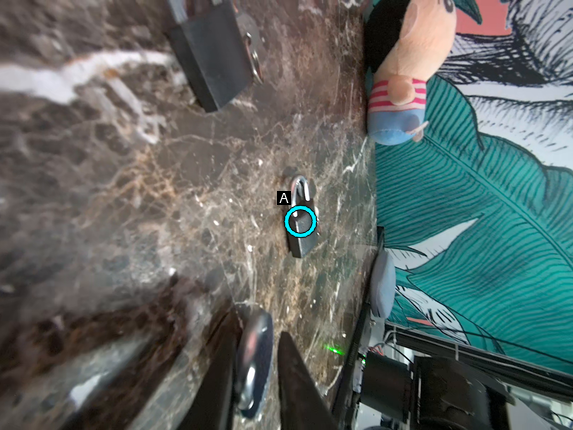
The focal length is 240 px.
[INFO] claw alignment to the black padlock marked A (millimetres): 33 right; 9 up
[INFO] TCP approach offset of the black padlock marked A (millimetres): 76
